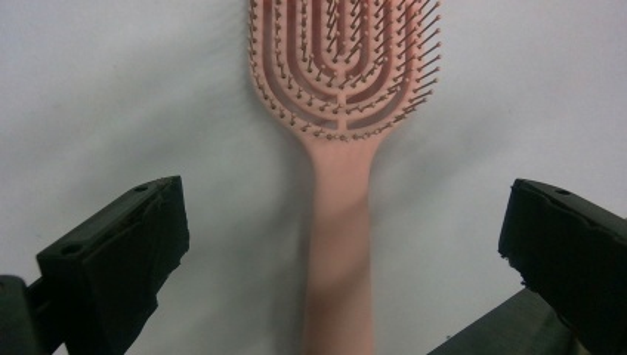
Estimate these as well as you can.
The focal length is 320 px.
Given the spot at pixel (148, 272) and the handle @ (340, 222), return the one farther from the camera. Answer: The handle @ (340, 222)
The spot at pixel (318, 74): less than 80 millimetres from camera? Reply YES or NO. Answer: NO
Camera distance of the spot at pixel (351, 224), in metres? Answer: 0.120 metres
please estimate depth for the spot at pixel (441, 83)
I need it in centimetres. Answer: 14.0 centimetres
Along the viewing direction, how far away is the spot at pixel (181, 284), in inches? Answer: 5.4 inches
